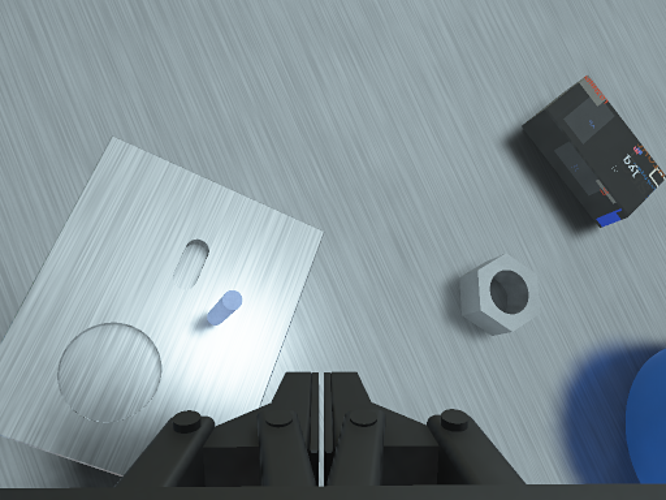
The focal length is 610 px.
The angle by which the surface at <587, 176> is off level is 89 deg.
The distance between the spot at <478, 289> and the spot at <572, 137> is 10.0 cm.
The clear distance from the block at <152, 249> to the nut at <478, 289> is 7.7 cm.
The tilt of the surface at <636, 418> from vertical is 12 deg.
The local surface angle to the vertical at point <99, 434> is 90 deg.
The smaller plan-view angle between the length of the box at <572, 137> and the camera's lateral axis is 50 deg.
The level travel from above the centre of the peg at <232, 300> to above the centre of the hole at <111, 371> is 4.1 cm.
